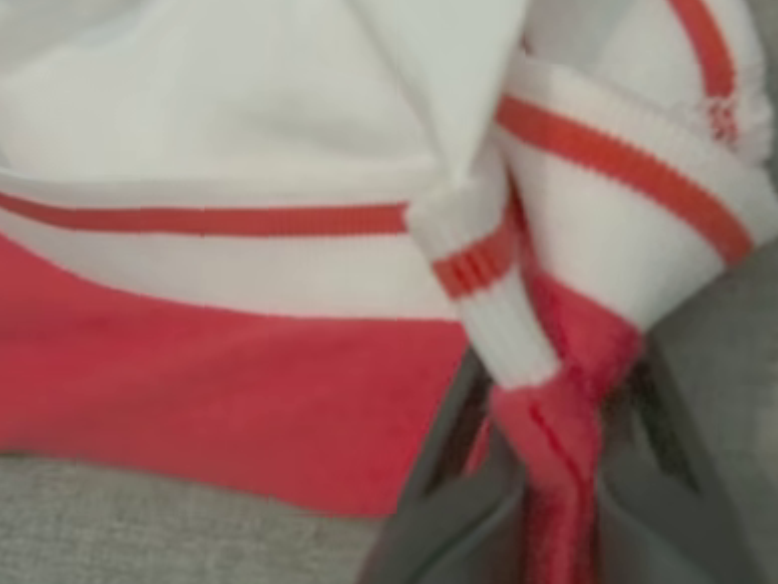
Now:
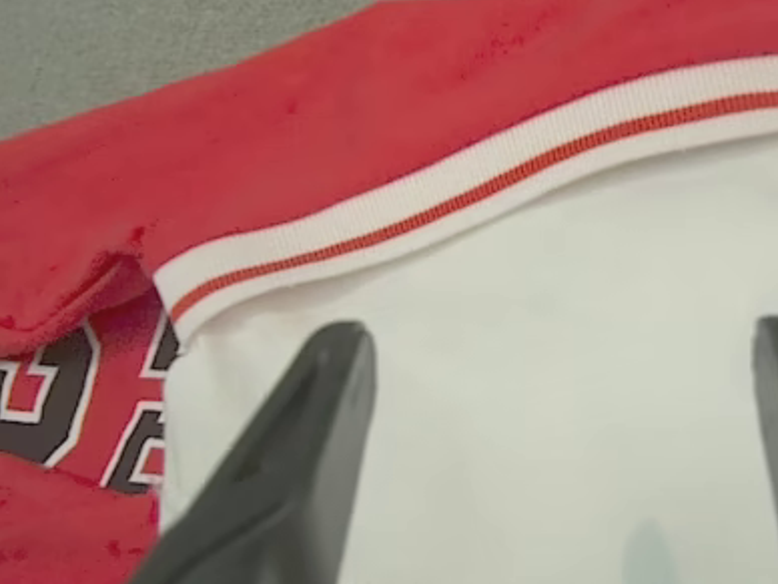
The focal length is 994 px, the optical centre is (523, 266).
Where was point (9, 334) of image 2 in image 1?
moved
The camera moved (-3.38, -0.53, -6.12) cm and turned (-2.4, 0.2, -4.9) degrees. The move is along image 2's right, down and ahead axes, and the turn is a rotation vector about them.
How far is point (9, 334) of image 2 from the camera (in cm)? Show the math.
Same point in image 1: it moved, so can't triangulate
Depth ≈ 25.5 cm
